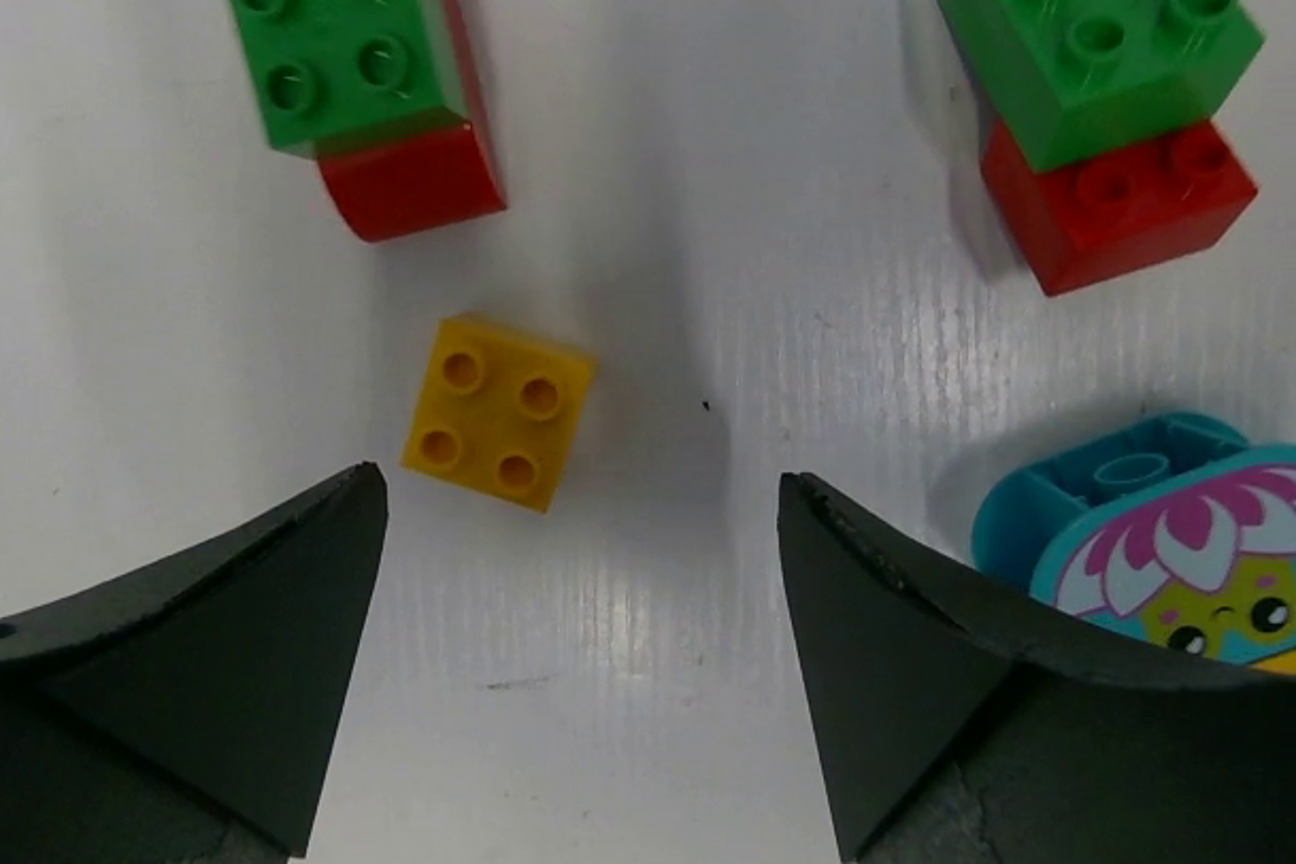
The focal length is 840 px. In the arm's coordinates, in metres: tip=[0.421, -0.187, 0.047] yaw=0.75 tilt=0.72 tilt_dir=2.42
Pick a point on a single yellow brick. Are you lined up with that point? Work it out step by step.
Single yellow brick: at (496, 411)
Where the gripper would land if it went straight down: (600, 445)
Offset right in the image ≈ -0.019 m
Offset up in the image ≈ 0.011 m
Image right, in the arm's axes = (cos(yaw), sin(yaw)) = (cos(0.75), sin(0.75)) = (0.732, 0.682)
Image up, in the arm's axes = (-sin(yaw), cos(yaw)) = (-0.682, 0.732)
Move = offset right × image right + offset up × image up = -0.019 × (0.732, 0.682) + 0.011 × (-0.682, 0.732) = (-0.021, -0.005) m
New position = tip + move = (0.421, -0.187) + (-0.021, -0.005) = (0.400, -0.192) m
Distance to move = √((-0.021)² + (-0.005)²) = 0.022 m
Lined up (within 0.02 m)? 0.022 ≥ 0.02, so no
